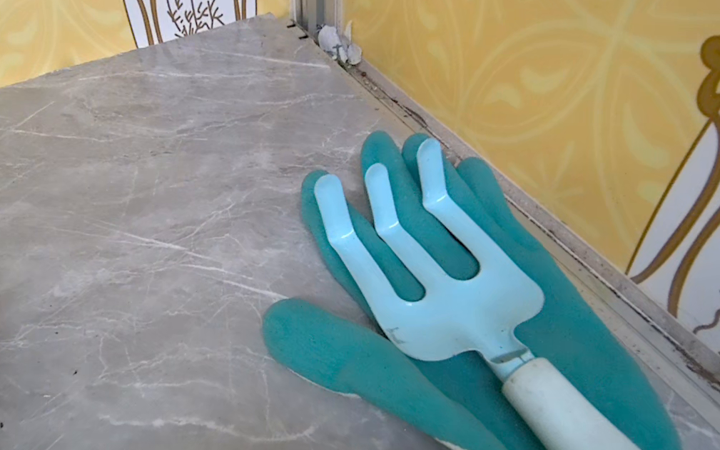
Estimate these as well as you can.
Query: Could you check if the point at column 689, row 116 is closer to the camera than 4.4 in? Answer yes or no.
Result: No.
Query: Tell me the distance between the camera and the point at column 430, row 63. (Unit: inches) Roughly is fine. Answer in a sentence.
Result: It's roughly 16 in from the lens.
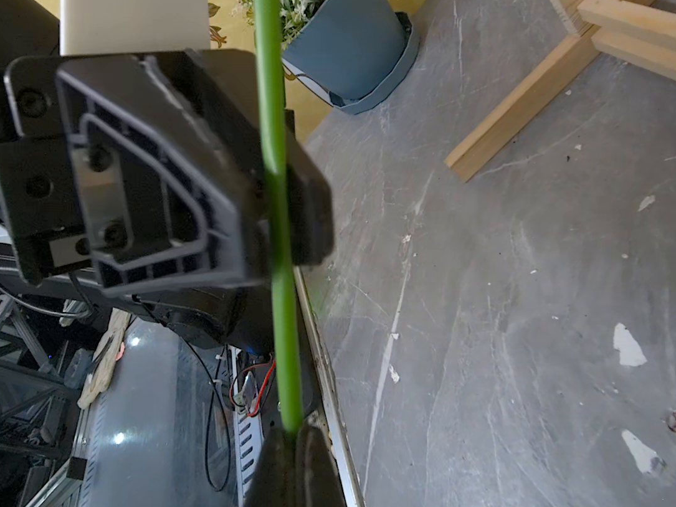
Query: Could you check if the point at column 526, row 115 is closer to the camera than 20 in? Answer yes or no.
Result: Yes.
Query: Tell me the distance between the camera and the point at column 313, row 253. (Unit: inches) Roughly is fine. Answer in a sentence.
Result: It's roughly 3 in from the lens.
